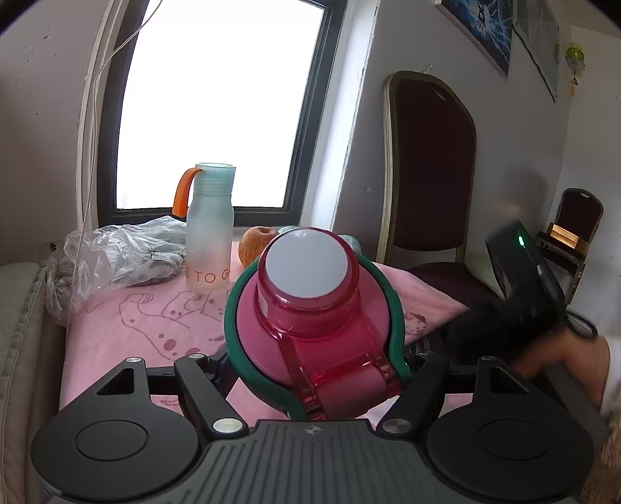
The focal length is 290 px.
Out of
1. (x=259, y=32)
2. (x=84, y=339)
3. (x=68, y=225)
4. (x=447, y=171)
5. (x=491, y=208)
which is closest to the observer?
(x=84, y=339)

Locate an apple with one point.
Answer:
(256, 244)

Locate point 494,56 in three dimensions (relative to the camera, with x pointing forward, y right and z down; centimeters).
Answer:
(63.4, 62.2, -73.7)

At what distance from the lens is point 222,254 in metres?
0.37

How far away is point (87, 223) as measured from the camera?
0.39 m

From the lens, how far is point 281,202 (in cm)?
70.7

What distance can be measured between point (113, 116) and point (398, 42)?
24.72 inches

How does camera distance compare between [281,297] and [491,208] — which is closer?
[281,297]

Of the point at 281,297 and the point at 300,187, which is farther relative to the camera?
the point at 300,187

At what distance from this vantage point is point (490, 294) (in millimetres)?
561

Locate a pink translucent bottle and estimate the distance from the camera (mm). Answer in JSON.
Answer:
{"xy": [311, 310], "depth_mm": 95}

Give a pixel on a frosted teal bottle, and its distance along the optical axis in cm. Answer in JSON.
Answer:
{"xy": [210, 232], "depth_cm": 34.4}

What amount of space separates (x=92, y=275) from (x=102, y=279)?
17mm

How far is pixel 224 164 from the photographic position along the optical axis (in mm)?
342

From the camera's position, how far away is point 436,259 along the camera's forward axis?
0.72 m

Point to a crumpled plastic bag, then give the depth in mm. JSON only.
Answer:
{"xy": [116, 252], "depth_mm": 307}

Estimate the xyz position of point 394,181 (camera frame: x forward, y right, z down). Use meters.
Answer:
(0.561, 0.167, -0.185)

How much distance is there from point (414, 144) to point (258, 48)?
0.41 meters

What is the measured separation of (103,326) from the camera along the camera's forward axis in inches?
10.14

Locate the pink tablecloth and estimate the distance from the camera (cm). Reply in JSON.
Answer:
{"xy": [155, 326], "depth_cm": 28.3}

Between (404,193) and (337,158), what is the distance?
0.17 m

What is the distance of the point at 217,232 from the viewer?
34.9 cm

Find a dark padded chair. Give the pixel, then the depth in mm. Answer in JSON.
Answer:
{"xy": [430, 174], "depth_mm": 618}
